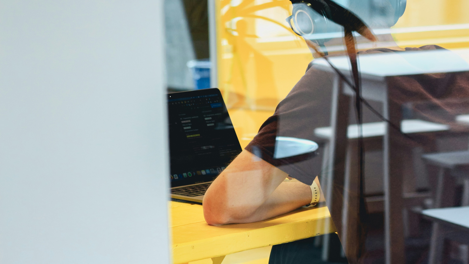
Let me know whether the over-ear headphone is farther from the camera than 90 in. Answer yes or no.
no
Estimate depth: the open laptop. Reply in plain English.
Estimated at 45.8 in.
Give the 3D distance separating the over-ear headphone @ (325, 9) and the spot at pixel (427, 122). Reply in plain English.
approx 10.1 in
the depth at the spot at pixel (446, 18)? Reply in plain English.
It's roughly 47.0 in from the lens.
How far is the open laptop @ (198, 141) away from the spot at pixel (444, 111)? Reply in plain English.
I'd say 16.5 in.
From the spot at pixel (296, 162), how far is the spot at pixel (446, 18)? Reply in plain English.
Looks like 15.1 in.
